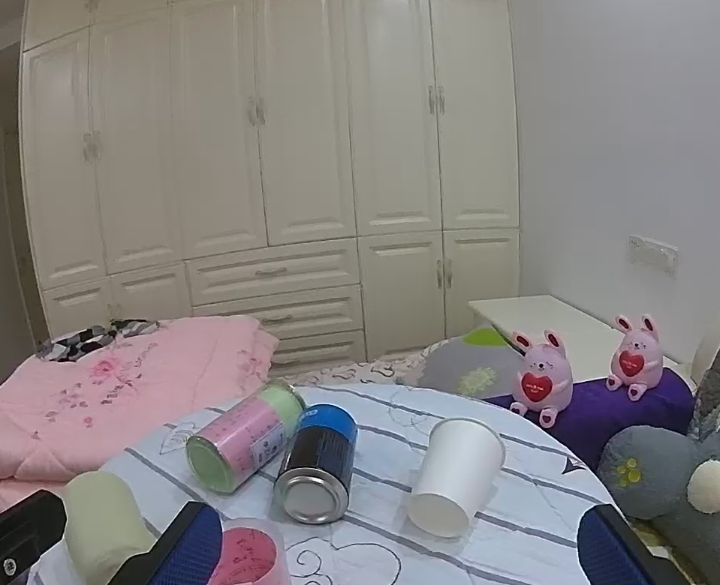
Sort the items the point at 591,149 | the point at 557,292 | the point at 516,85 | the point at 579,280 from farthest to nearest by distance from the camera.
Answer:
the point at 516,85 → the point at 557,292 → the point at 579,280 → the point at 591,149

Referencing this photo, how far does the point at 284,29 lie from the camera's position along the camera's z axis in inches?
72.95

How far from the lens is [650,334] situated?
0.792 metres

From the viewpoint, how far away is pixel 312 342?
2.171 metres

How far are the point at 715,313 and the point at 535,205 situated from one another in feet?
3.689

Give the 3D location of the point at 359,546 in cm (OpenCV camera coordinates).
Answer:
(-0.3, 20.2, 33.1)

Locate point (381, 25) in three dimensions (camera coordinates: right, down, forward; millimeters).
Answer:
(73, -1257, 1903)

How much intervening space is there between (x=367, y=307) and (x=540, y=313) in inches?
32.22

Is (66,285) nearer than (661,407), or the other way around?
(661,407)

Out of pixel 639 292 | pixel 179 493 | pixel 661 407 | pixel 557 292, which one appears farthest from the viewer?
pixel 557 292

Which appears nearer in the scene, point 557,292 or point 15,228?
point 557,292

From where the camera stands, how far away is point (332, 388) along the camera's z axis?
62.7cm

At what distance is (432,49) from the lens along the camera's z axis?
76.89 inches

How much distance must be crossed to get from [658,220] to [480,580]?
1.309m

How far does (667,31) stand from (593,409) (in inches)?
45.42

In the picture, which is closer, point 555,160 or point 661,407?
point 661,407

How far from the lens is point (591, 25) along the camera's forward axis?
1350 millimetres

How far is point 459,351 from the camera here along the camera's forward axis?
1434mm

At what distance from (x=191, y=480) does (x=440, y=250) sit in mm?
1864

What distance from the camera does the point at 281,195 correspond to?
202.2cm

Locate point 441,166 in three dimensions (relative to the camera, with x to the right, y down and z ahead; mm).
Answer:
(367, -598, 2086)

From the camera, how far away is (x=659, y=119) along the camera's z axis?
1.123m

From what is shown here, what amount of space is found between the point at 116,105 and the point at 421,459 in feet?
6.924
